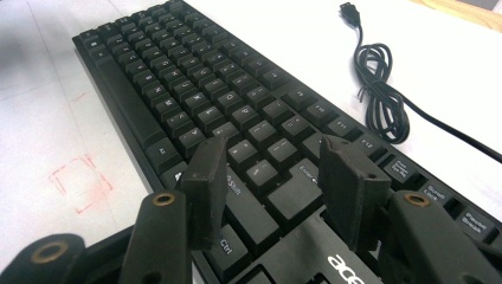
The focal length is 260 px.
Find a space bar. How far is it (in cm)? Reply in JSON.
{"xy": [145, 127], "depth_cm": 17.3}
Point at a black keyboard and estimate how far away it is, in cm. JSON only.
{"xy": [192, 88], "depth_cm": 19.3}
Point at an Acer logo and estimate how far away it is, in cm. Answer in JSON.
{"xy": [346, 271], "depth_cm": 11.4}
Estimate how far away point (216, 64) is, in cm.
20.9
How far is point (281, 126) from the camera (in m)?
0.164
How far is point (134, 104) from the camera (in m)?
0.189
